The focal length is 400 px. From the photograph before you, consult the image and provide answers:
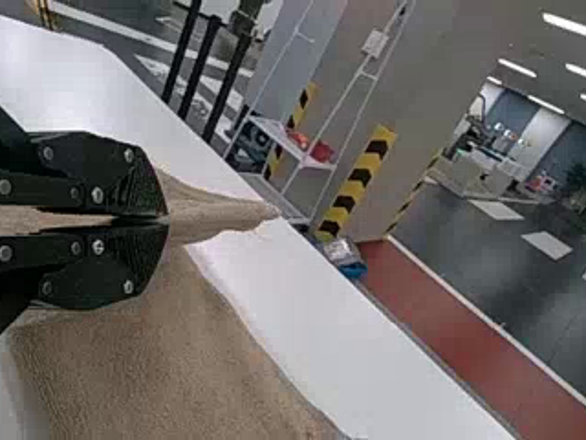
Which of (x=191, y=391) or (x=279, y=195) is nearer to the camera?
(x=191, y=391)

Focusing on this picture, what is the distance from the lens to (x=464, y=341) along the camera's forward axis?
231.7 centimetres

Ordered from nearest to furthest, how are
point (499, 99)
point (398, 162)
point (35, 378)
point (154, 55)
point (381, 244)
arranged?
1. point (35, 378)
2. point (398, 162)
3. point (381, 244)
4. point (154, 55)
5. point (499, 99)

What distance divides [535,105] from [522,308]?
700.3cm

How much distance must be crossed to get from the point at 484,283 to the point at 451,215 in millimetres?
1776

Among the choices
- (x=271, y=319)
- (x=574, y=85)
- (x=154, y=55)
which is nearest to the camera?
(x=271, y=319)

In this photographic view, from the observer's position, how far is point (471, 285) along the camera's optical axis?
3.189 m

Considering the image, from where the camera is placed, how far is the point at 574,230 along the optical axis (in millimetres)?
8777

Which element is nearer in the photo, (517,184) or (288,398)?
(288,398)

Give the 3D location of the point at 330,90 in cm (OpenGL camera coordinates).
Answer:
(23.4, 80.1, -245.7)

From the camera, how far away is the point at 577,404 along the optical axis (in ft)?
7.489

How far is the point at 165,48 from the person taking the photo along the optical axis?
203.74 inches

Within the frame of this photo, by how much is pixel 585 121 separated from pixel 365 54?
27.215 feet

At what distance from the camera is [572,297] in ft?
13.910

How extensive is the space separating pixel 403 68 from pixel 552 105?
7.798 meters

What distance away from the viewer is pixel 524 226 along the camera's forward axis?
6666 millimetres

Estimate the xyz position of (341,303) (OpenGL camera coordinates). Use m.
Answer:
(0.058, -0.100, -0.475)

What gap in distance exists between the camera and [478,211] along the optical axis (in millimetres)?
5957

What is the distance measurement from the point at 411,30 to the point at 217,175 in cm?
187.7

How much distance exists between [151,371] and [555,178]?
1084.4 centimetres

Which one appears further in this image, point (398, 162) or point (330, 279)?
point (398, 162)

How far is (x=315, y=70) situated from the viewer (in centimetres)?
253.8

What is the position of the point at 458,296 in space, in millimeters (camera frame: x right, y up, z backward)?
(1205, -553, -2860)
